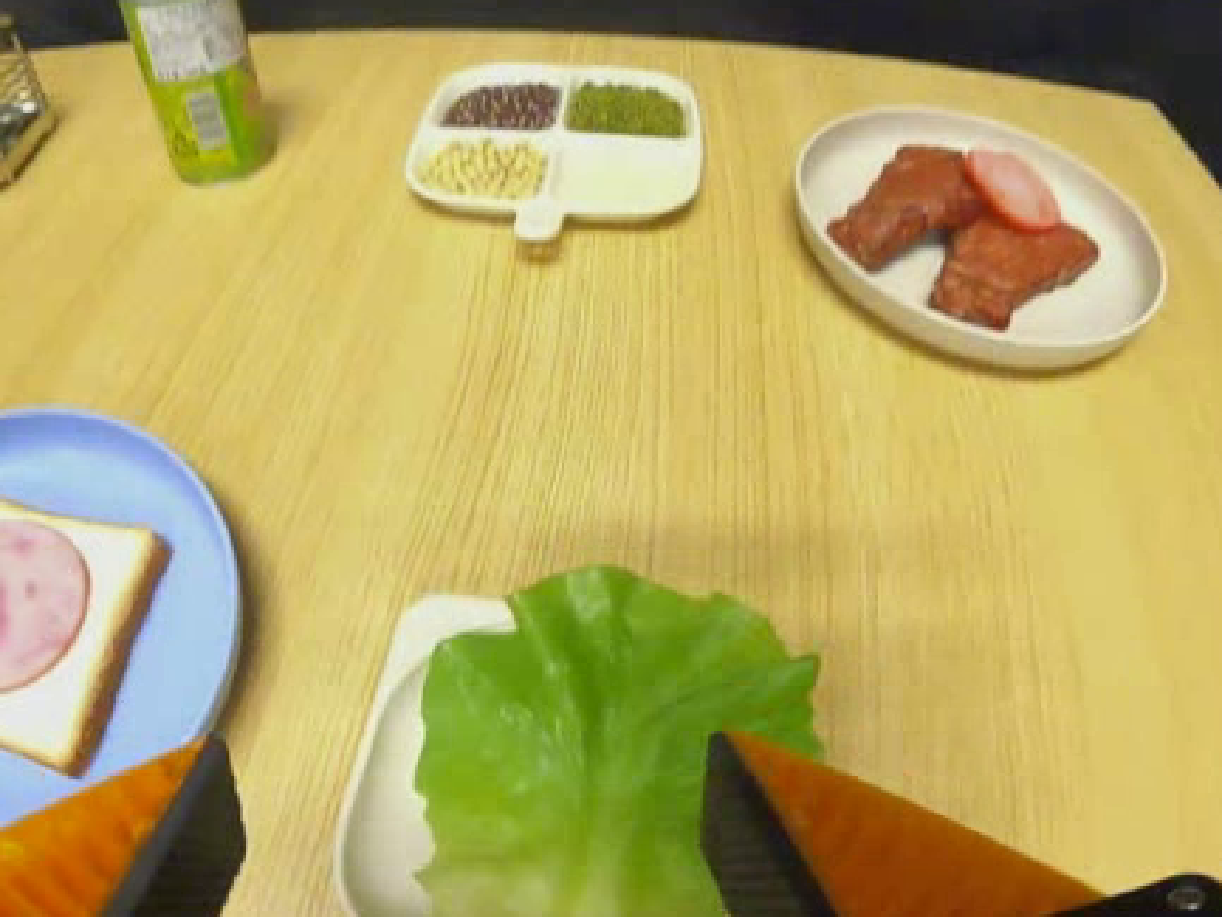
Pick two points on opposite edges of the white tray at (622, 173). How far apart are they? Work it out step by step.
Physical size ~ 16.5 cm
Opposite edges: (408, 147), (701, 158)
Size in pixels = sqrt((701 - 408)**2 + (158 - 147)**2) = 293 px
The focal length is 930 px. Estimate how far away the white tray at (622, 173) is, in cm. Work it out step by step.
Depth = focal length * physical size / size in pixels = 930 * 16.5 / 293 = 52.4 cm
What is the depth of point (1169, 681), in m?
0.26
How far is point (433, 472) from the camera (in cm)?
36.8
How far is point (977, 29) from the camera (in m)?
0.60
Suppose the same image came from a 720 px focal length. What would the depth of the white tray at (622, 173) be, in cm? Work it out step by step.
Depth = focal length * physical size / size in pixels = 720 * 16.5 / 293 = 40.5 cm
